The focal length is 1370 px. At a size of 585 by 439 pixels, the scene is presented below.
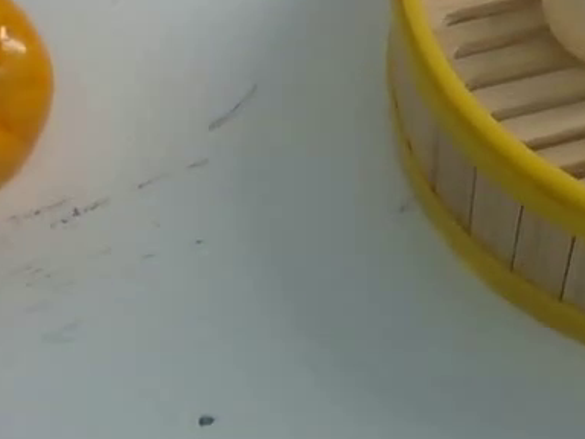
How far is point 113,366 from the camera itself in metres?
0.415

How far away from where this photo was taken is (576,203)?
36.1 cm

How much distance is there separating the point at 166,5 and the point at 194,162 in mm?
70

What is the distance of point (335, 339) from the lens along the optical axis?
41.7 cm

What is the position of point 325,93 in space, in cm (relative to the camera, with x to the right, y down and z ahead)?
(1.1, -4.3, 47.3)

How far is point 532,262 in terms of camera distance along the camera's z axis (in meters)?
0.393

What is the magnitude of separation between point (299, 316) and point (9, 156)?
0.097m

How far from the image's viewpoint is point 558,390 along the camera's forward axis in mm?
403

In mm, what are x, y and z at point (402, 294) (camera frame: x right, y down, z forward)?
(34, 23, 425)

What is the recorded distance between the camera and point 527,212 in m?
0.376

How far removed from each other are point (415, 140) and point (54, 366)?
0.419ft

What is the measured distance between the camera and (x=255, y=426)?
401mm

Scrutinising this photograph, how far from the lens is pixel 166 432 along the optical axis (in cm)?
40.2

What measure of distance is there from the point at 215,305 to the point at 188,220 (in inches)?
1.32

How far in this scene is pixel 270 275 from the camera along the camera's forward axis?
431 mm

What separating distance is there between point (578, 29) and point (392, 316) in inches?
4.12

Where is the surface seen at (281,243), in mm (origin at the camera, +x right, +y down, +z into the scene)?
(-4, 8, 438)
